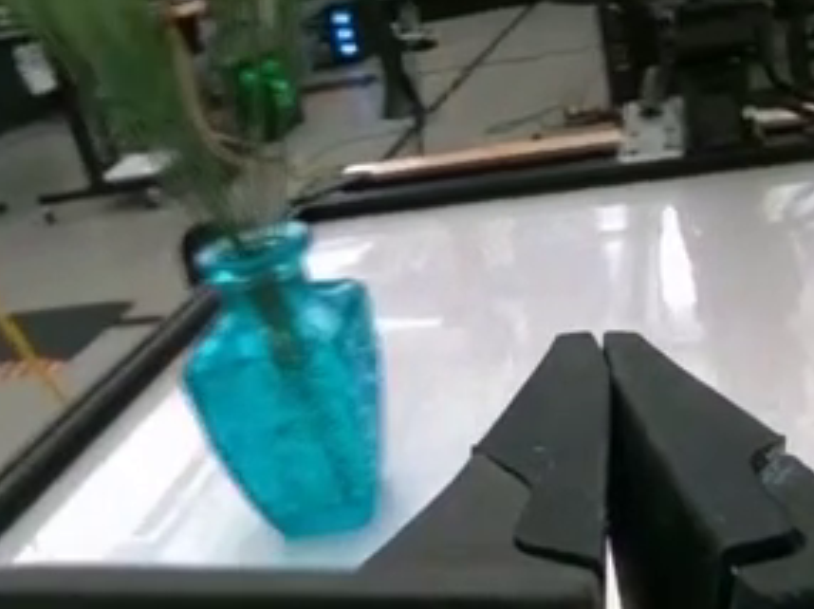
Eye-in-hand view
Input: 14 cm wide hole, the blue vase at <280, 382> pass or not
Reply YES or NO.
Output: YES
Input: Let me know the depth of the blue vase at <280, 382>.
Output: I'd say 14.7 in.
